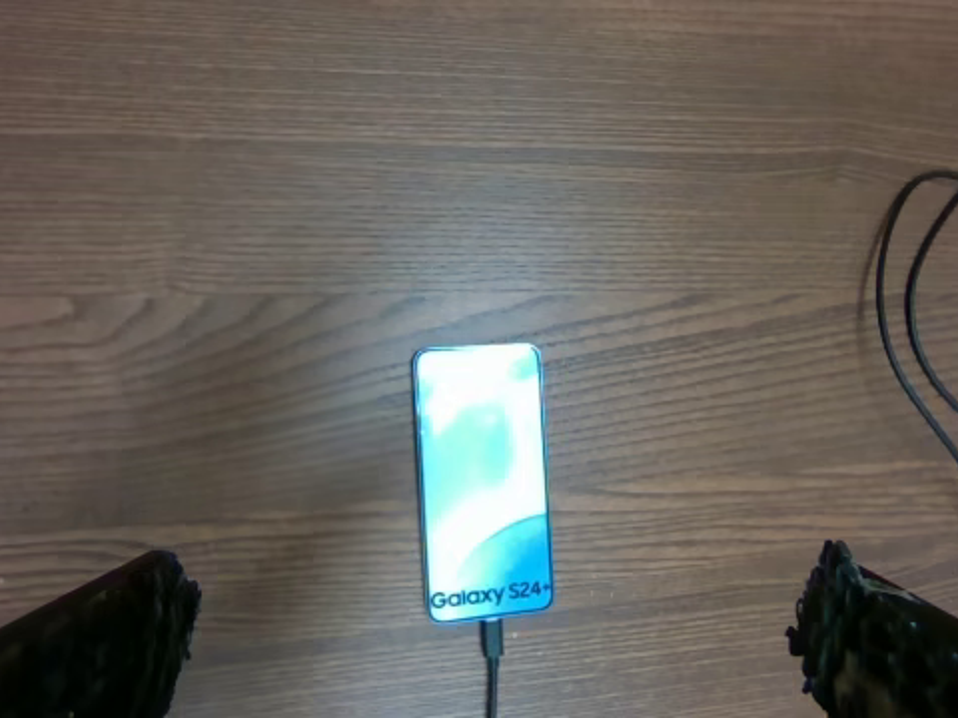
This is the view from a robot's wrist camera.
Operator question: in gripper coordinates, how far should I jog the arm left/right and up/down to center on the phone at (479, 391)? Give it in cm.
You'd move 1.6 cm to the left and 11.1 cm down.

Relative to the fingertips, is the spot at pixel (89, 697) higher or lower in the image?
In the image, the spot at pixel (89, 697) appears lower than the fingertips.

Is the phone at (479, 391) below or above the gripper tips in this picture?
In the picture, the phone at (479, 391) is above the gripper tips.

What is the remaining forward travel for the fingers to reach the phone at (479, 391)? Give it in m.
Something like 0.261 m.

